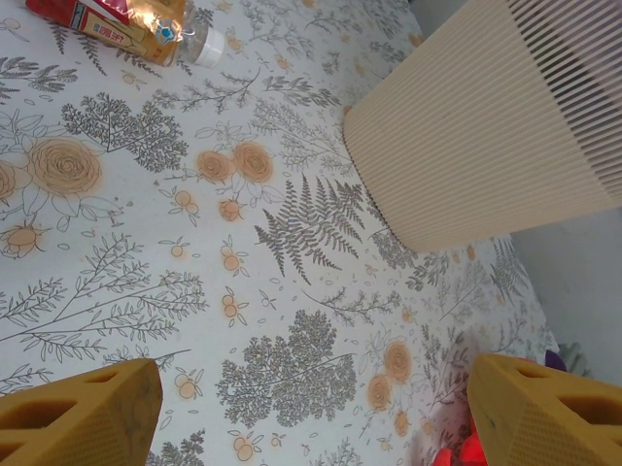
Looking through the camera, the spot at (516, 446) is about 7.3 cm away.
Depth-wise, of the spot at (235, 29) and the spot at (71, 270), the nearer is the spot at (71, 270).
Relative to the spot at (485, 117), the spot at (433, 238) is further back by 10.2 cm.
